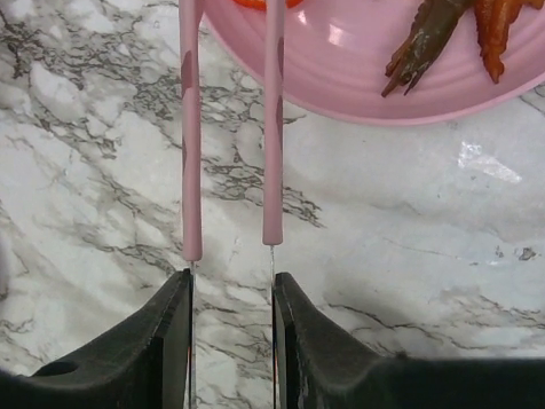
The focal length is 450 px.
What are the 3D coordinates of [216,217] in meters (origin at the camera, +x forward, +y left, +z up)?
(0.252, 0.031, -0.007)

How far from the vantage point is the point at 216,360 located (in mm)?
274

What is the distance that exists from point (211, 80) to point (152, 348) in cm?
17.8

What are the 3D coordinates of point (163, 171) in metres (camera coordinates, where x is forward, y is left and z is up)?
(0.252, 0.062, 0.019)

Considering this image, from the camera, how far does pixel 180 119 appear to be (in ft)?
0.798

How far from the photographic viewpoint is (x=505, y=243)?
0.745 feet

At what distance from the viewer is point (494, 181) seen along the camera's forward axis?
222mm

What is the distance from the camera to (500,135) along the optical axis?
21.6 cm

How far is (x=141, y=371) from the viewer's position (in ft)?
0.243

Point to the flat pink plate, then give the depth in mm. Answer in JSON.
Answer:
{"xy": [366, 70], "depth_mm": 215}

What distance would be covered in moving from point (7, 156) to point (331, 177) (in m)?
0.196

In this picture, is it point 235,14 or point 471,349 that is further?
point 471,349

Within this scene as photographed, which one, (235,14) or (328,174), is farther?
(328,174)

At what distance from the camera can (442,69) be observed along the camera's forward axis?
0.679ft

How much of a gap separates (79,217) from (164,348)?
20.4cm

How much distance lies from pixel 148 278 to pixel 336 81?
0.516ft

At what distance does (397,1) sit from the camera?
0.678 feet

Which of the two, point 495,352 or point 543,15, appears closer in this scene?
point 543,15
